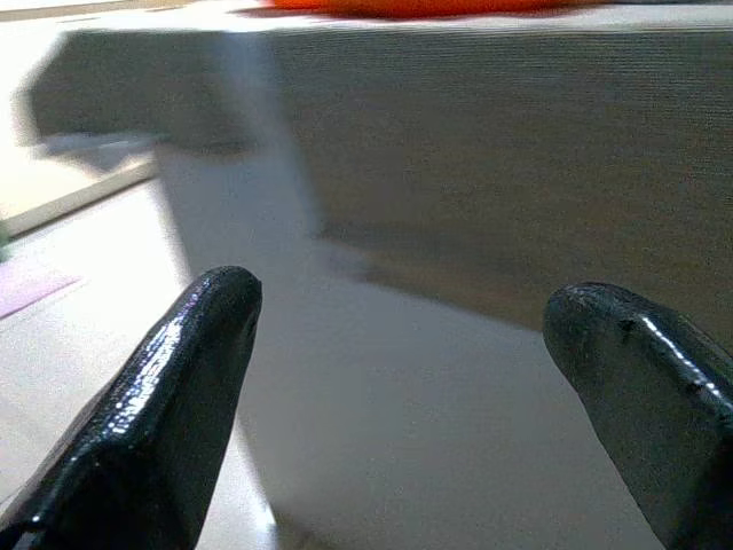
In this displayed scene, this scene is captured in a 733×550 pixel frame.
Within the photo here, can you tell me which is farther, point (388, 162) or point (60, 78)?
point (60, 78)

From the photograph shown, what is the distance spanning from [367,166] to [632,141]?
0.495 ft

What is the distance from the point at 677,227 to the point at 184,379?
22.8 cm

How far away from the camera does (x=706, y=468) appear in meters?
0.061

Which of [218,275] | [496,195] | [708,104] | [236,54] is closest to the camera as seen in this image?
[218,275]

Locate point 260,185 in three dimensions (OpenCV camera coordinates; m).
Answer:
(-0.085, -0.069, 0.368)

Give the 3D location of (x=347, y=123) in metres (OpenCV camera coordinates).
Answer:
(-0.012, -0.093, 0.289)

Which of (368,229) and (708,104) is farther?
(368,229)

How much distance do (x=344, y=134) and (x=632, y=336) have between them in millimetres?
248

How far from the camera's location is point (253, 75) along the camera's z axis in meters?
0.309

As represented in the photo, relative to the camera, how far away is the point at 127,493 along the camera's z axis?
5.6 cm

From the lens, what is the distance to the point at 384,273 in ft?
1.140

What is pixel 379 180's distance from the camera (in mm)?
299

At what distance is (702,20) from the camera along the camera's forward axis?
181mm

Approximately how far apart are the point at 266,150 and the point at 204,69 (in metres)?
0.069

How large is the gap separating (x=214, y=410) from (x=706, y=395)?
7.2 cm

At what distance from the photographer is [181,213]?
1.484ft

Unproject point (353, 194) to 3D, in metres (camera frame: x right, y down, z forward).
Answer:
(-0.009, -0.053, 0.319)

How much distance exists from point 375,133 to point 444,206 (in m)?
0.061

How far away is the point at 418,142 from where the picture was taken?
0.873ft

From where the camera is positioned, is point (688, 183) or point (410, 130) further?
point (410, 130)

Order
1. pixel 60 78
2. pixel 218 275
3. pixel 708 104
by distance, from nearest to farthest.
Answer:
pixel 218 275, pixel 708 104, pixel 60 78

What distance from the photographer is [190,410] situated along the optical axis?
0.067 metres
